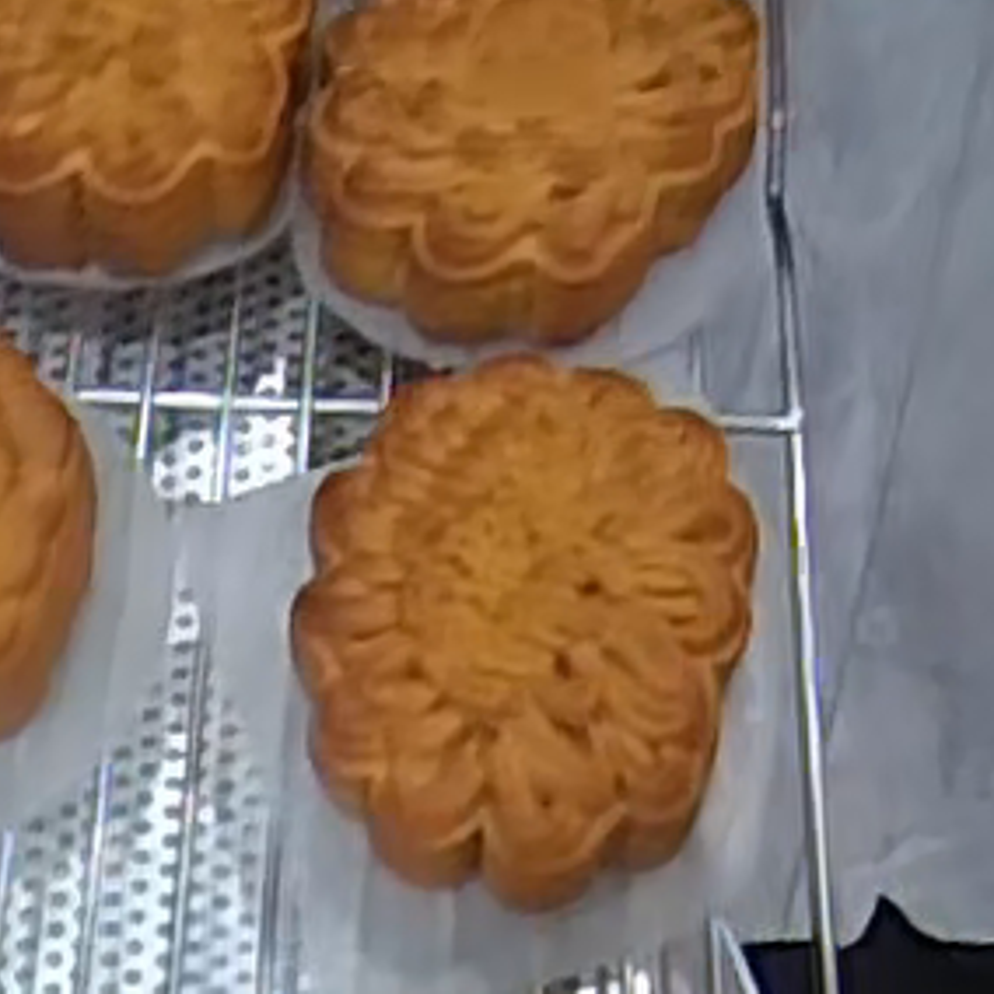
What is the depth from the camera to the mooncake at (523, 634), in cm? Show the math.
Edges: (523, 356), (526, 912)
Actual span across the view ≈ 9.1 cm
Apparent span = √((526 − 523)² + (912 − 356)²) = 556 px
Focal length ≈ 2160 px
Depth = focal length × actual span ÷ apparent span = 2160 × 9.1 ÷ 556 = 35.4 cm
